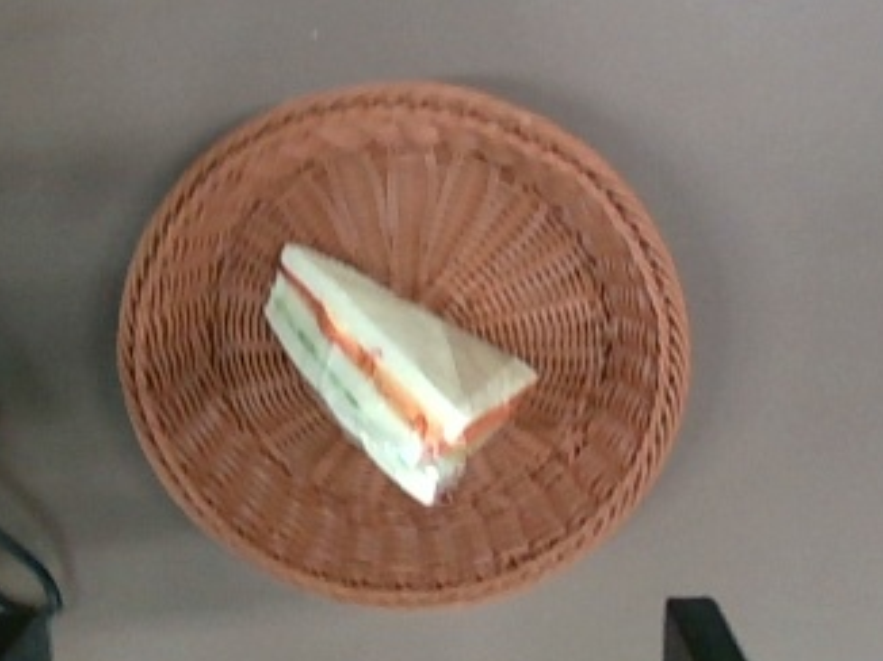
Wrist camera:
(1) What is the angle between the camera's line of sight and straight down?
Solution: About 22 degrees
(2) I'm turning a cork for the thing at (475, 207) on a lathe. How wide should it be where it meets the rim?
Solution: About 27.3 cm
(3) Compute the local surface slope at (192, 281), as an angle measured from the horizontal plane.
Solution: About 57 degrees
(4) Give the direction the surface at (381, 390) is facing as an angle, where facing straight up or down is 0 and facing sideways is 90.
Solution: About 44 degrees
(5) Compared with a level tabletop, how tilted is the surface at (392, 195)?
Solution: About 3 degrees
